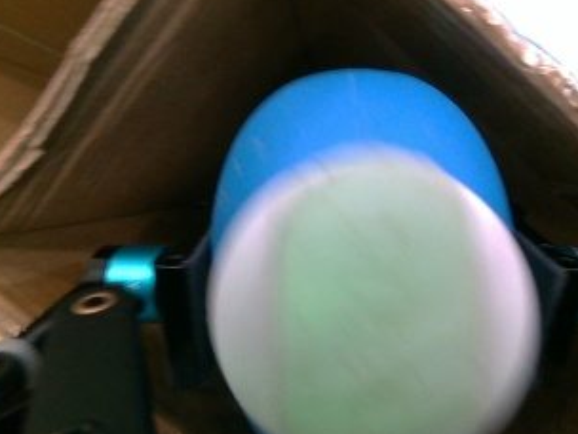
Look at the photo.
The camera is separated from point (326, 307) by 66 millimeters.
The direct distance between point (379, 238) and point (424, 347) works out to 19 millimeters.
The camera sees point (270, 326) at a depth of 67 millimeters.
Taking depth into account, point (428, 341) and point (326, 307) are 17 millimeters apart.
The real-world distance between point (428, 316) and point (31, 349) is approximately 66 millimeters.
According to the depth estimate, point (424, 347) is 64 millimeters from the camera.
